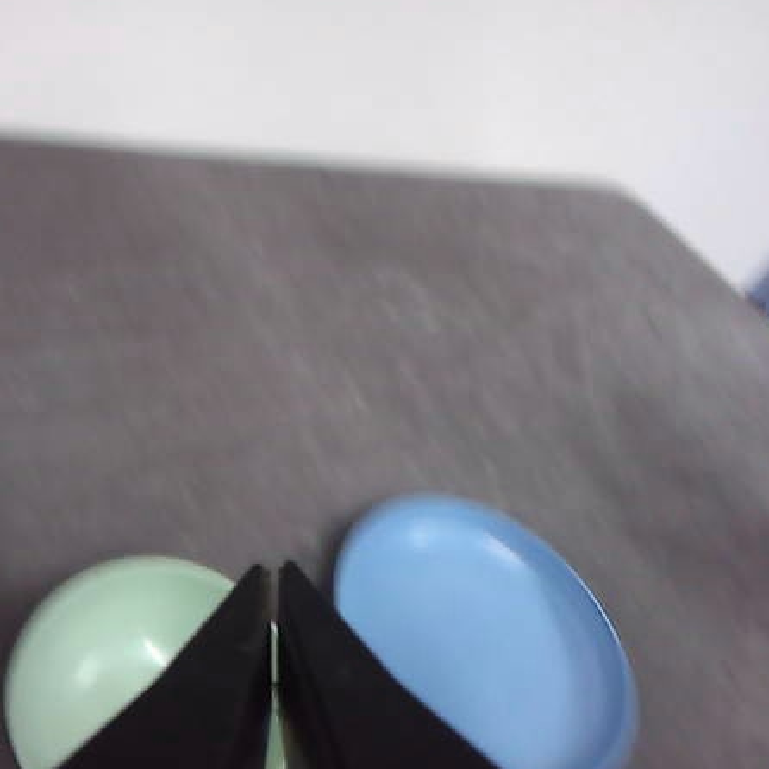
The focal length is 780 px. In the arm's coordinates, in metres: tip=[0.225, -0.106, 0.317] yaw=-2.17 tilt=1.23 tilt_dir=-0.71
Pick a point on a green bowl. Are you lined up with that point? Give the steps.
Green bowl: at (111, 666)
Going straight down, the gripper lands: below the picture
Error right in the picture ≈ -0.004 m
Error up in the picture ≈ 0.140 m
Picture right, in the arm's axes = (cos(yaw), sin(yaw)) = (cos(-2.17), sin(-2.17)) = (-0.564, -0.826)
Picture up, in the arm's axes = (-sin(yaw), cos(yaw)) = (0.826, -0.564)
Move = error right * picture right + error up * picture up = -0.004 * (-0.564, -0.826) + 0.140 * (0.826, -0.564) = (0.118, -0.076) m
New position = tip + move = (0.225, -0.106) + (0.118, -0.076) = (0.343, -0.182) m
Length of the move = sqrt(0.118^2 + (-0.076)^2) = 0.140 m
Lined up (within 0.02 m)? 0.140 >= 0.02, so no
